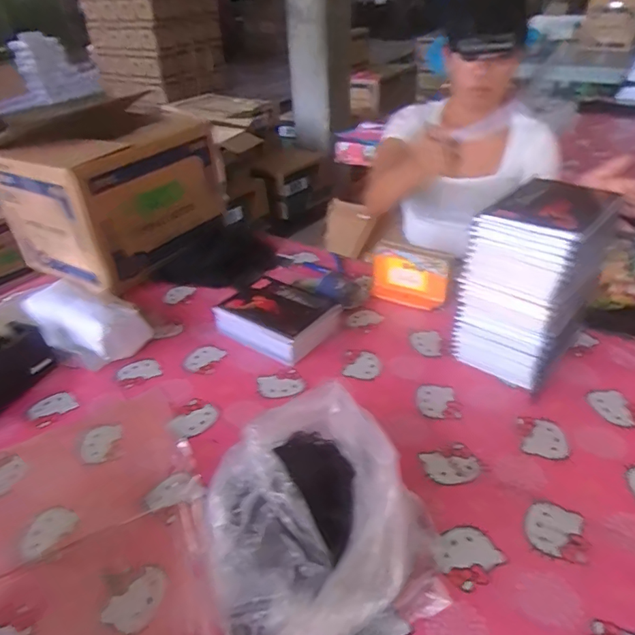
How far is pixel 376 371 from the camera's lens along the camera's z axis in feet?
2.96

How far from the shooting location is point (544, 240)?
28.95 inches

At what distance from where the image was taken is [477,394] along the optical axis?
33.06 inches

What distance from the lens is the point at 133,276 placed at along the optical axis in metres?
1.20

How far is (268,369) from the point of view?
90.9 centimetres

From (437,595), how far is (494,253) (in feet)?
1.66

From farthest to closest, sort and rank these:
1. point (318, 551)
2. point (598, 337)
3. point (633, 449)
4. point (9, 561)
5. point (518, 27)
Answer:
point (518, 27)
point (598, 337)
point (633, 449)
point (9, 561)
point (318, 551)

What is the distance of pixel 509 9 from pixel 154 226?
91.5cm

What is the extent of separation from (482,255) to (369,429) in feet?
1.30

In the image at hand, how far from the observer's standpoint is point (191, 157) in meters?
1.23

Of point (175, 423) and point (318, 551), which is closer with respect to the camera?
point (318, 551)

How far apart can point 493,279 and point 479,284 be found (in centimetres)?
2.8

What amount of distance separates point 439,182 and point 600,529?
34.03 inches

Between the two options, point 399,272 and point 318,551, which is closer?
point 318,551

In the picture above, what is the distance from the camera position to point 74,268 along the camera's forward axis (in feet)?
4.02

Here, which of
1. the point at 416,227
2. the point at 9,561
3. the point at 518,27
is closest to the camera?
the point at 9,561

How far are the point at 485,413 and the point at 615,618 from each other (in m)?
0.32

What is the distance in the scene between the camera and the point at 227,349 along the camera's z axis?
981 mm

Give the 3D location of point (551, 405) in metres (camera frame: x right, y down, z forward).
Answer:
(0.382, 0.144, 0.808)

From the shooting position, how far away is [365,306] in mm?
1097

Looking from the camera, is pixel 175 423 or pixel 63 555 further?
pixel 175 423

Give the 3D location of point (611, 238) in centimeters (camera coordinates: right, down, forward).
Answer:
(48.3, -12.9, 82.8)

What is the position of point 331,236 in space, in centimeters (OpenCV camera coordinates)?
(7.5, -43.8, 270.4)
